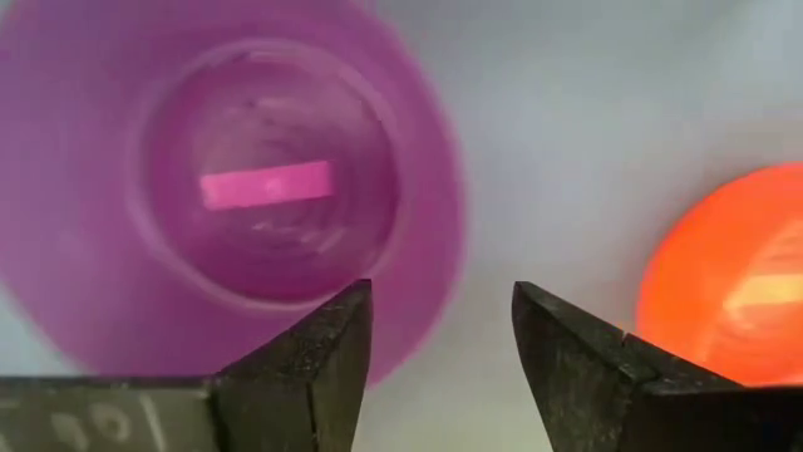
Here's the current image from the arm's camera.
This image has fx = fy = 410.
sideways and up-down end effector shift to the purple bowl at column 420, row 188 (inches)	left 0.2, up 0.7
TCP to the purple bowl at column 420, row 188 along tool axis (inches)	1.7
